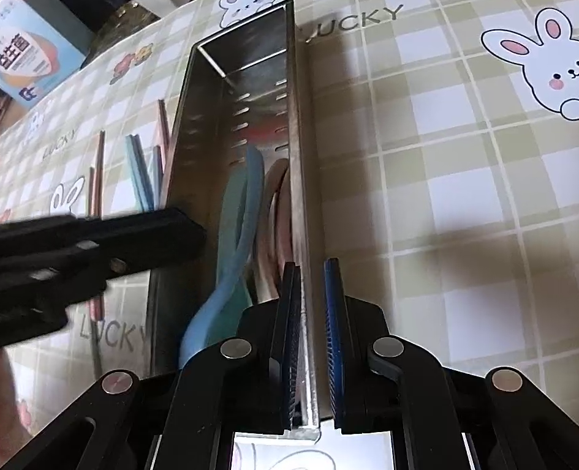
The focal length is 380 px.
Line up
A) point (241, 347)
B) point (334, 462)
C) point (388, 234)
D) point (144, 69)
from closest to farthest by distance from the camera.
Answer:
point (241, 347), point (334, 462), point (388, 234), point (144, 69)

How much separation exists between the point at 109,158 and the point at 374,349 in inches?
13.93

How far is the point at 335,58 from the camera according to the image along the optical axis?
257 millimetres

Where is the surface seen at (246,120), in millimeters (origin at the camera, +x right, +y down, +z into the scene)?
(-33, -85, 274)

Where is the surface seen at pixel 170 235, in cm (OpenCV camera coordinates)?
(-4.8, 0.1, 14.9)

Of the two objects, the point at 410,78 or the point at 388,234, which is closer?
the point at 388,234

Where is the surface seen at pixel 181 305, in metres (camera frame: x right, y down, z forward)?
(-0.061, 0.041, 0.207)

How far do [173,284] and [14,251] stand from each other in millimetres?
91

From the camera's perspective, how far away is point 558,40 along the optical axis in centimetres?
17.6

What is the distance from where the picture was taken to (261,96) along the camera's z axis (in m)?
0.277

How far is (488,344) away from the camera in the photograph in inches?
5.84

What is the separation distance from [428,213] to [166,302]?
14.7 cm

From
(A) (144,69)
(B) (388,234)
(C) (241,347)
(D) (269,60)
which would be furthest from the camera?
(A) (144,69)

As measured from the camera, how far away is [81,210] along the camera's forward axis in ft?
1.126

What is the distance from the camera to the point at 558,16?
0.181 meters

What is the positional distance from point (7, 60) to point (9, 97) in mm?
436

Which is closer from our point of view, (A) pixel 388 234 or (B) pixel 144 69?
(A) pixel 388 234

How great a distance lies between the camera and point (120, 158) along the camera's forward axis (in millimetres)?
341

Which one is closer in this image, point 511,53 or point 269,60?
point 511,53

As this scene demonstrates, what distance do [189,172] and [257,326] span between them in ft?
0.569

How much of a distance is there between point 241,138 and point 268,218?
0.084 metres

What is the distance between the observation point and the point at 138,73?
0.403 m

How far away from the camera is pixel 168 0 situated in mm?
449
